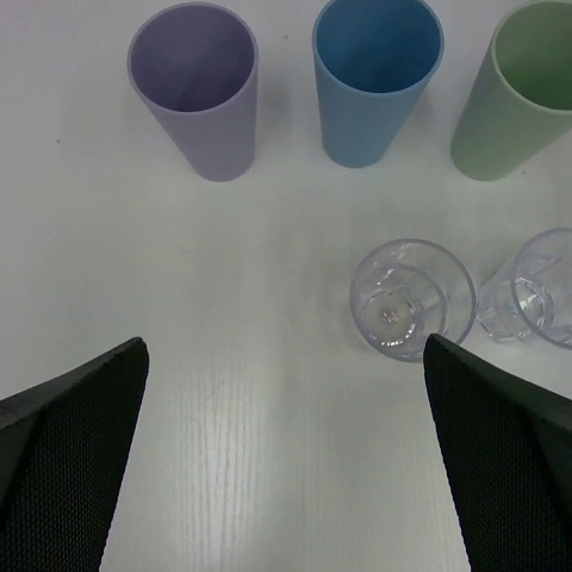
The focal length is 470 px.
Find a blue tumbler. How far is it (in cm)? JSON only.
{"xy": [379, 48], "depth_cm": 35.5}
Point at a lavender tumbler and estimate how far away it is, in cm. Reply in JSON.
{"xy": [193, 54], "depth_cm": 34.6}
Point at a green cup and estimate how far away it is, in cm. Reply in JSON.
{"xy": [554, 60], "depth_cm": 34.0}
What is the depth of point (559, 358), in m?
0.383
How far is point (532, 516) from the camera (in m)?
0.082
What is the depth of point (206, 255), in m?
0.409
